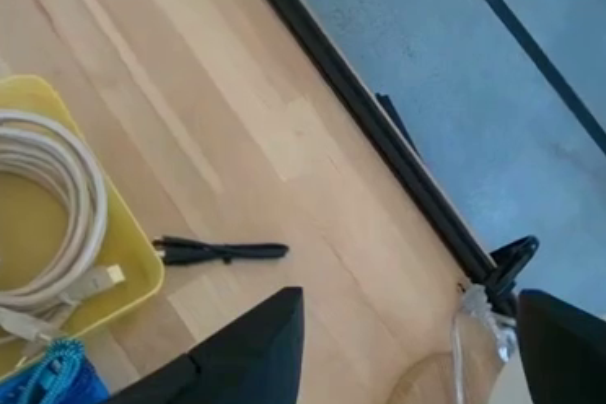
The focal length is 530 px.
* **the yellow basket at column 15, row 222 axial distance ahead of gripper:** 28.0 cm
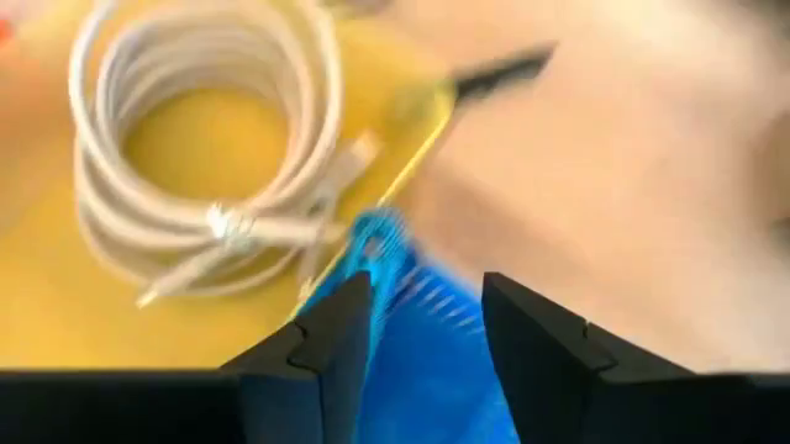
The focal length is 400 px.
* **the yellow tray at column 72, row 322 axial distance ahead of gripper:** 8.9 cm
